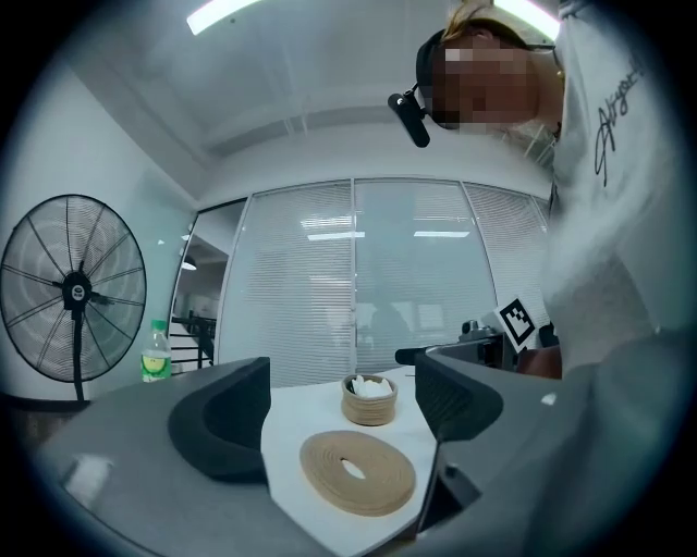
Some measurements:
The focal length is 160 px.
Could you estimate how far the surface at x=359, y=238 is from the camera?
49.1 inches
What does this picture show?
A wide-angle view between two dark gripper jaws shows a flat tan oval coil and a small round tan container on a white surface, with a person leaning in at the right.
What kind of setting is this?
An indoor room, like an office or workspace
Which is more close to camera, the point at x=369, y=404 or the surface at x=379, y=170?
the point at x=369, y=404
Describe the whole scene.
Two dark gripper jaws frame a white surface holding a flat tan oval coil with a hole in its middle and a small round container with white items inside. A person wearing a white top and a head-mounted device leans in from the right, near a black-and-white square marker. Behind them are a large black fan, a bottle with a green cap, and glass panels with blinds.
